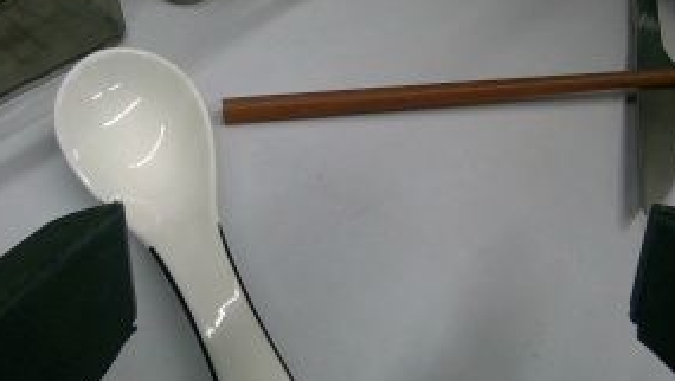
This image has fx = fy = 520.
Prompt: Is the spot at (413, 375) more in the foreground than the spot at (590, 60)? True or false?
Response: True

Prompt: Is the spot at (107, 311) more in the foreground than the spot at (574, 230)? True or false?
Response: True

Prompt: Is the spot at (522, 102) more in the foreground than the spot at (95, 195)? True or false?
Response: False

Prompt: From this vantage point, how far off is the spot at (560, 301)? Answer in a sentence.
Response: The photo places the spot at (560, 301) at a depth of 148 millimetres.

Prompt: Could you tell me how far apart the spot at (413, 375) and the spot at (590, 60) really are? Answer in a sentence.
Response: The estimated distance from the spot at (590, 60) to the spot at (413, 375) is 167 millimetres.

